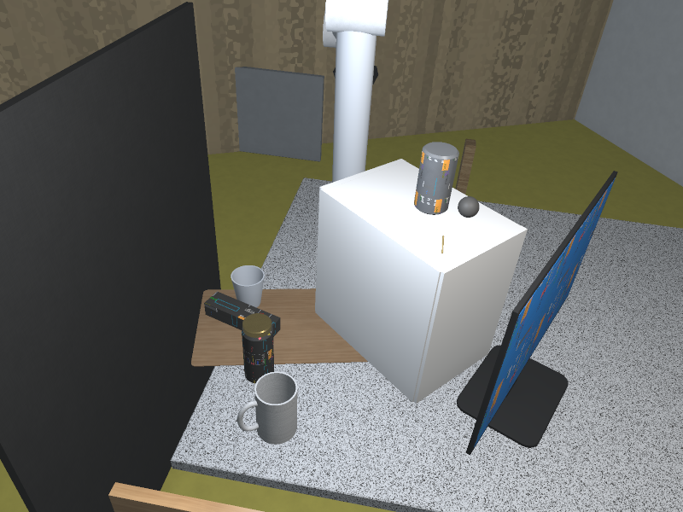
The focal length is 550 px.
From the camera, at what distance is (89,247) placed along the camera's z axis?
121.1cm

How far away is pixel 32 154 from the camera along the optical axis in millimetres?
987

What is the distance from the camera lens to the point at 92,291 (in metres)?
1.25

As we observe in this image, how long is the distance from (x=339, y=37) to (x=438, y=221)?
16.70 inches

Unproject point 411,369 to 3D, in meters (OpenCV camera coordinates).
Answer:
(0.134, 0.220, 1.061)

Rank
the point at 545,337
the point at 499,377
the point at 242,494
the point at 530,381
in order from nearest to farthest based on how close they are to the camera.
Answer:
the point at 499,377, the point at 530,381, the point at 545,337, the point at 242,494

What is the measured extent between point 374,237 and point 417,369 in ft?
0.87

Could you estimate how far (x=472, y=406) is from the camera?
1087 mm

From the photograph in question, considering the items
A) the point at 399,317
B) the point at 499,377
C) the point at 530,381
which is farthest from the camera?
the point at 530,381

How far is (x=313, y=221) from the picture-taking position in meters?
1.60

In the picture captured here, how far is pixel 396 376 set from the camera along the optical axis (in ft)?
3.64

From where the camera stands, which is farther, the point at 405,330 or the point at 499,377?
the point at 405,330

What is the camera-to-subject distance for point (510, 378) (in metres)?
0.94

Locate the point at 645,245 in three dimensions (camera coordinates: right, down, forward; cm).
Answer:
(88.5, -3.1, 160.2)

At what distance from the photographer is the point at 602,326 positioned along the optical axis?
4.303ft

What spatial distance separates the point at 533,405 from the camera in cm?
109.7

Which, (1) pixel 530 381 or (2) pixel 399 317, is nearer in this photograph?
(2) pixel 399 317

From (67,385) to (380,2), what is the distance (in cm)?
102.9

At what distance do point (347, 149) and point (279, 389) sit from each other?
57.9 cm

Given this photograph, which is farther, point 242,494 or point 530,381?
point 242,494

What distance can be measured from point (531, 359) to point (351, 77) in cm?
71.9

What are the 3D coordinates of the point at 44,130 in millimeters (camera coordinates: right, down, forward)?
(-545, -230, 1010)

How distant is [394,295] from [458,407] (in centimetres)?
27.4
